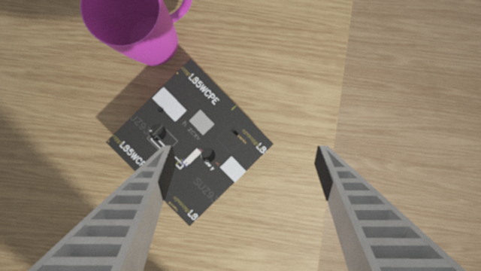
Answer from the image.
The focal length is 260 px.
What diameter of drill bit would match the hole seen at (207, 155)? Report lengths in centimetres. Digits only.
1.7

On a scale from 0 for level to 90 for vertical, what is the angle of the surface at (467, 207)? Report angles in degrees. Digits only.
0

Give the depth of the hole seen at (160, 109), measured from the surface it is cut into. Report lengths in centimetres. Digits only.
0.3

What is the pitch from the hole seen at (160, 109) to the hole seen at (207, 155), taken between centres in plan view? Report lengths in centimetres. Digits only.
7.4

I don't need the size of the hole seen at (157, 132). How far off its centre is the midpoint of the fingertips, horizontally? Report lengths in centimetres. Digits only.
9.5

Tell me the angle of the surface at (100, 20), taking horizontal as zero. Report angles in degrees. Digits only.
88

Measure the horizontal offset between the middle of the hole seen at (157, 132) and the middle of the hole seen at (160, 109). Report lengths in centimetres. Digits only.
2.6

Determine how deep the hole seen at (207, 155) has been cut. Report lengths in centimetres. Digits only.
0.7

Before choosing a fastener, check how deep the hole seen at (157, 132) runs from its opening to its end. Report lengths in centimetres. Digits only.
0.8

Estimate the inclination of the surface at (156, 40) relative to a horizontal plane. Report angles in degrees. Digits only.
89

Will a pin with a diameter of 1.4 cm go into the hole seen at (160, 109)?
No

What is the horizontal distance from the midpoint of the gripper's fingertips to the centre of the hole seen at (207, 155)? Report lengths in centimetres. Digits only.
4.1

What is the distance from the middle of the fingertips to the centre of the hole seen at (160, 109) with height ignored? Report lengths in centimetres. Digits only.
9.8

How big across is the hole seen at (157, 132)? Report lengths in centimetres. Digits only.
1.9

